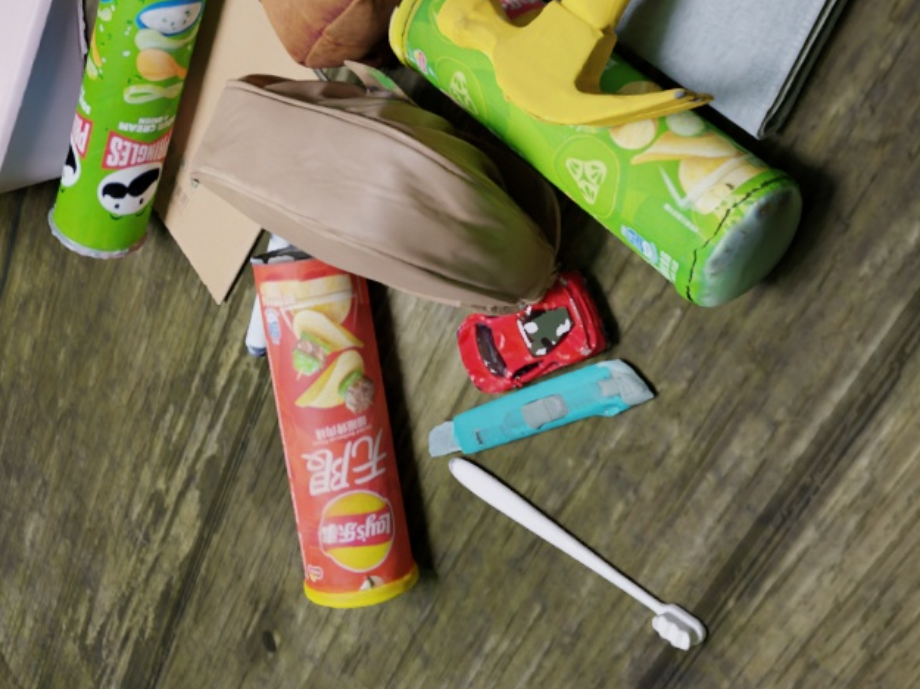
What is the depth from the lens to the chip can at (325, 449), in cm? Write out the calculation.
Edge pixels: (305, 253), (362, 607)
Physical span parallel to the image plane ≈ 22.1 cm
Apparent span = √((362 − 305)² + (607 − 253)²) = 359 px
Focal length ≈ 1350 px
Distance from the camera = focal length × physical span ÷ apparent span = 1350 × 22.1 ÷ 359 = 83.1 cm
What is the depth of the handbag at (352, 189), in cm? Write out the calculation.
Edge pixels: (220, 93), (555, 280)
Physical span parallel to the image plane ≈ 20.2 cm
Apparent span = √((555 − 220)² + (280 − 93)²) = 384 px
Distance from the camera = focal length × physical span ÷ apparent span = 1350 × 20.2 ÷ 384 = 71.0 cm
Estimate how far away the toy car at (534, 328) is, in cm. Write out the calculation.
Edge pixels: (464, 367), (598, 305)
Physical span parallel to the image plane ≈ 8.0 cm
Apparent span = √((598 − 464)² + (367 − 305)²) = 148 px
Distance from the camera = focal length × physical span ÷ apparent span = 1350 × 8.0 ÷ 148 = 73.0 cm
